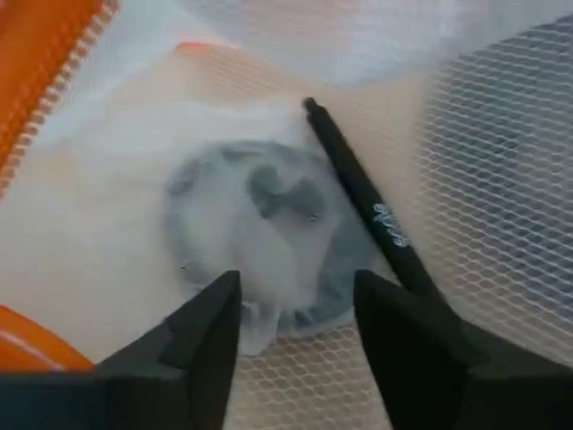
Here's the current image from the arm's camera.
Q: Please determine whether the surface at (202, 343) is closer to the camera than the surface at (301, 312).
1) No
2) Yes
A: 2)
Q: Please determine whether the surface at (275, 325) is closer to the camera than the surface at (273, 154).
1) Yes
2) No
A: 1)
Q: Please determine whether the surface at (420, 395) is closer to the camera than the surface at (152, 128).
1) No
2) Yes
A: 2)
